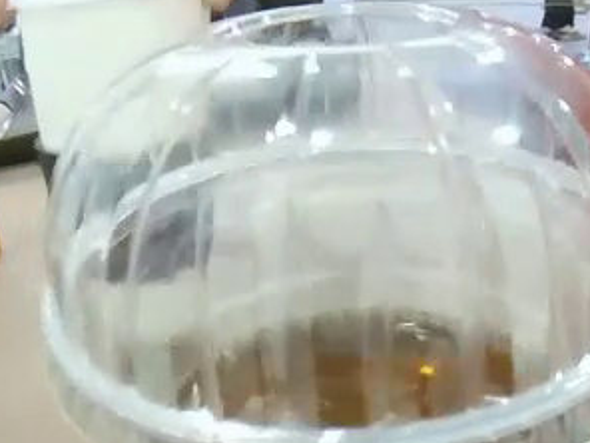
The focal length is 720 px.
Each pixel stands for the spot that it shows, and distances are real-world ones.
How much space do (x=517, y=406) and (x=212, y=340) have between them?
0.109 ft

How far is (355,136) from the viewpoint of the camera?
0.262 ft

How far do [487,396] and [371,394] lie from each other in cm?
1.2

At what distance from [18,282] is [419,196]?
0.41 metres

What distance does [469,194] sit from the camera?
7.7cm

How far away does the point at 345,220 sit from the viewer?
76 millimetres

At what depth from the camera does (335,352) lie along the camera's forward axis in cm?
7.4

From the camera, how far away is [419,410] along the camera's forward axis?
0.07 meters

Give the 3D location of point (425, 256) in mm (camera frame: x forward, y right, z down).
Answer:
(75, 14, 4)

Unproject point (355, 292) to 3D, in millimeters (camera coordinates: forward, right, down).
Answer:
(75, 6, 7)

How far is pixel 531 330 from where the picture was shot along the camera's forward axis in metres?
0.07

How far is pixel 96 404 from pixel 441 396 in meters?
0.04

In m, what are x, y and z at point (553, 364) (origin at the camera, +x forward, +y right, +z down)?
(0.074, 0.028, 0.015)

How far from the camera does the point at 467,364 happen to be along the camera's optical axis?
2.88 inches

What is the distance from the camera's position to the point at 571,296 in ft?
0.25

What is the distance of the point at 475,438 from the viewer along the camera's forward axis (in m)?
0.07

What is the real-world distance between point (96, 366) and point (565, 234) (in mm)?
55
